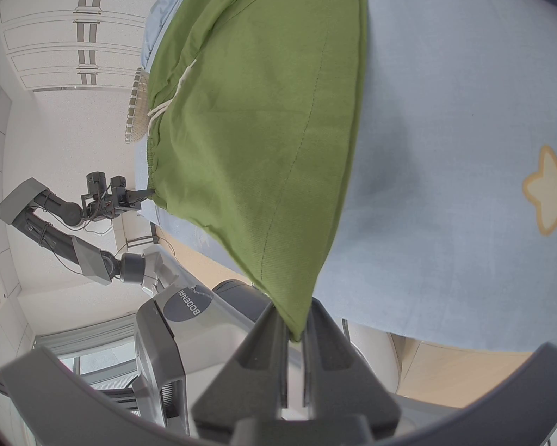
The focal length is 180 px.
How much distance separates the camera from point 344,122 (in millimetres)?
88

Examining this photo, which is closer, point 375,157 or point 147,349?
point 375,157

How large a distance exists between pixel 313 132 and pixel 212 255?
7.98 inches

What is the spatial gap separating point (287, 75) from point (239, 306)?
1.032 ft

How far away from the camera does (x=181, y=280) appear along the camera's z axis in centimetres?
29.7

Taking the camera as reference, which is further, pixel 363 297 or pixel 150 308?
pixel 150 308

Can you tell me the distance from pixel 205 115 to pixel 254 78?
0.08m

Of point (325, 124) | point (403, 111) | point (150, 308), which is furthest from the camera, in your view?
point (150, 308)

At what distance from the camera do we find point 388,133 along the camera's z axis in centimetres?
7.7

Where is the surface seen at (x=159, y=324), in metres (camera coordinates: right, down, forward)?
(-0.157, 0.136, 0.202)

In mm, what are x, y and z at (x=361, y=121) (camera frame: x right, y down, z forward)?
(45, -56, 85)

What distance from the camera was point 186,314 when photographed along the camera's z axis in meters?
0.22

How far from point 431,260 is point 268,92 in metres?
0.15

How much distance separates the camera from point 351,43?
73 millimetres

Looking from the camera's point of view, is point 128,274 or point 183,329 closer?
point 183,329

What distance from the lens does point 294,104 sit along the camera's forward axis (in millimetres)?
106

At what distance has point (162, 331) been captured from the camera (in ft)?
0.63

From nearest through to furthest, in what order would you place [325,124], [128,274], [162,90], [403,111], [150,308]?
[403,111] < [325,124] < [150,308] < [162,90] < [128,274]

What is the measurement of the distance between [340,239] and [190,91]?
0.27 m

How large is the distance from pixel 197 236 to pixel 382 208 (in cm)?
25.6

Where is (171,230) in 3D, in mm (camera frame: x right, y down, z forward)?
(-240, 21, 380)

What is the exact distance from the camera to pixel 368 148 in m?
0.09

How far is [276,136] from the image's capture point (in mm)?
118
